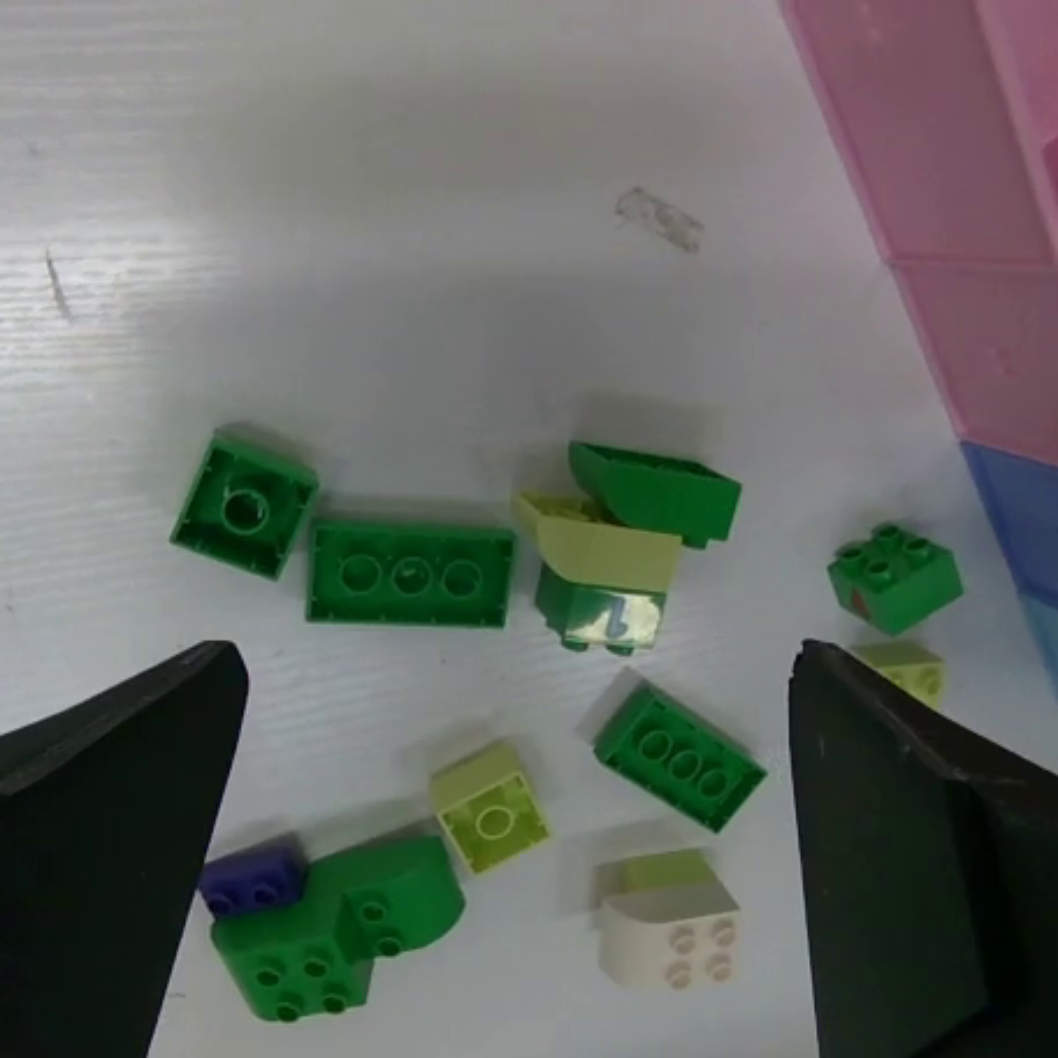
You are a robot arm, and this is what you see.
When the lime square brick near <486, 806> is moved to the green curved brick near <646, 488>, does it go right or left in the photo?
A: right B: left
A
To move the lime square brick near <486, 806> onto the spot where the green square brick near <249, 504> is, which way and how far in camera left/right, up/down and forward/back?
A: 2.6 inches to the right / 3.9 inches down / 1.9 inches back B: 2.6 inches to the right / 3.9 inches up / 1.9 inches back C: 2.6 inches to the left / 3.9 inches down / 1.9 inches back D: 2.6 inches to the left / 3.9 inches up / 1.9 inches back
D
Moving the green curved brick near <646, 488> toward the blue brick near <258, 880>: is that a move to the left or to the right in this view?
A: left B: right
A
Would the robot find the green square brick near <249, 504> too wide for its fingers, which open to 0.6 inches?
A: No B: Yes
B
